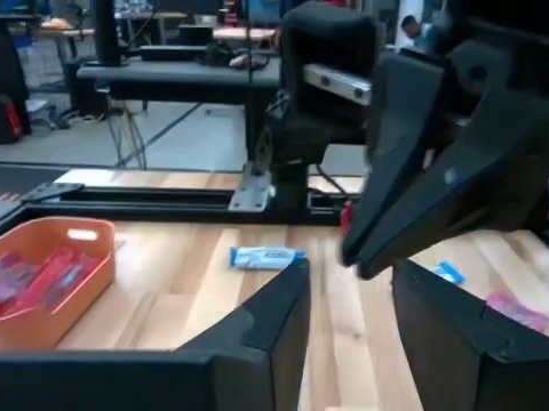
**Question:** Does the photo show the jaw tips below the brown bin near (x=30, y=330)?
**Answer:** no

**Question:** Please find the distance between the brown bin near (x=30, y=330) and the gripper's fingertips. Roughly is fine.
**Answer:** 32 centimetres

